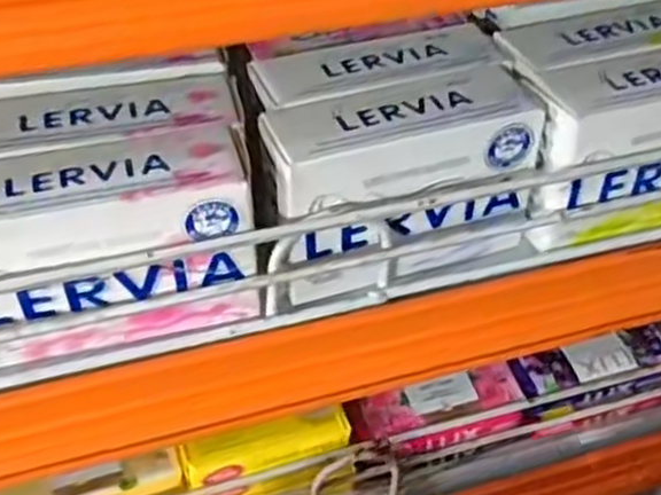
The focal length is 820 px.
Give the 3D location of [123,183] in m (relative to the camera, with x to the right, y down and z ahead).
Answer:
(-0.062, -0.019, 0.248)

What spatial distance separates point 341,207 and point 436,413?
0.524 ft

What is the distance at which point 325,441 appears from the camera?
14.58 inches

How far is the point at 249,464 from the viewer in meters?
0.362

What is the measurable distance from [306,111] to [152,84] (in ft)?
0.188

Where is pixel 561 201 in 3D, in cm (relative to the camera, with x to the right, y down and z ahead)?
(8.5, -1.7, 29.8)

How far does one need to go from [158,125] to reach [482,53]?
124 millimetres

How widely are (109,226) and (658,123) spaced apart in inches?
7.54

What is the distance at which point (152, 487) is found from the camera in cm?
36.1

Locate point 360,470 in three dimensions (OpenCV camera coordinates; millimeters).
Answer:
(15, 108, 399)

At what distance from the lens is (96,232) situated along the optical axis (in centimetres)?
24.7

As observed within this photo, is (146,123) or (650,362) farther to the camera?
(650,362)

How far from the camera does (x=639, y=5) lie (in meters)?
0.341

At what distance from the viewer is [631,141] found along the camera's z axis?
0.948ft

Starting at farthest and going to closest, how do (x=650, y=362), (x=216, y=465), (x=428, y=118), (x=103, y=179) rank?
(x=650, y=362) > (x=216, y=465) > (x=428, y=118) > (x=103, y=179)

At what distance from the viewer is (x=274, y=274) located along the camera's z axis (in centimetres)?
27.7

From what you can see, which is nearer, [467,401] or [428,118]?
[428,118]

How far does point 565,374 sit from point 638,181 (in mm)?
134

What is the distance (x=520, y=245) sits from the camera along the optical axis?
0.324 metres

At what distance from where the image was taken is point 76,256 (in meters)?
0.250

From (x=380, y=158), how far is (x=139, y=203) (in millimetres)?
79

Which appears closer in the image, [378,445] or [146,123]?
[146,123]

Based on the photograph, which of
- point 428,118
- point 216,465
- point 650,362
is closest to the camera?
point 428,118
